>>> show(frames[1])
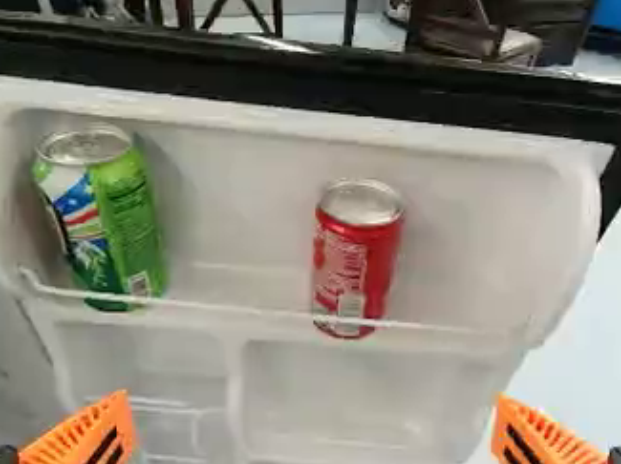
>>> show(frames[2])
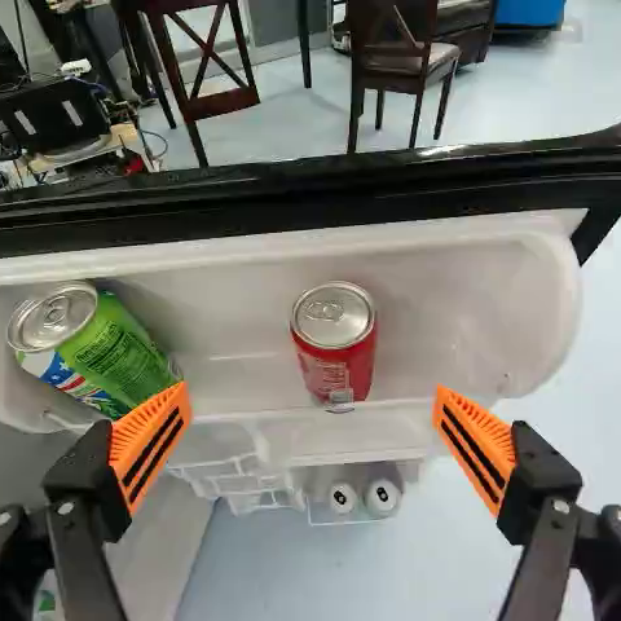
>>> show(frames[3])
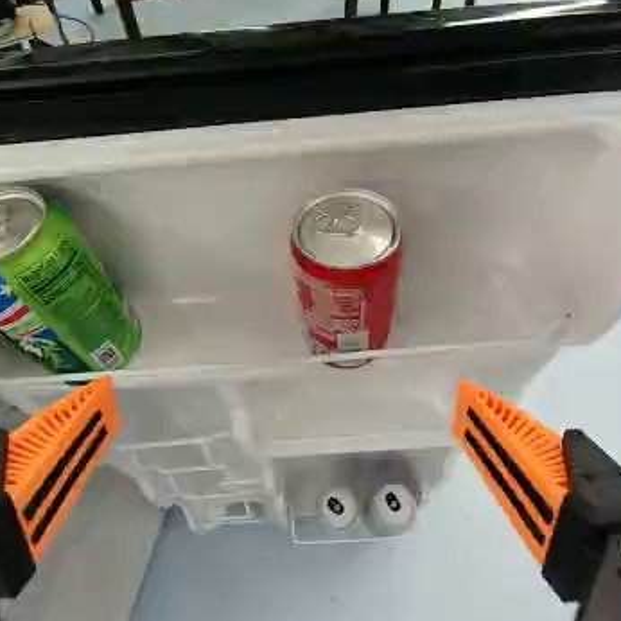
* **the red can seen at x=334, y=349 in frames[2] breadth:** 4.9 cm
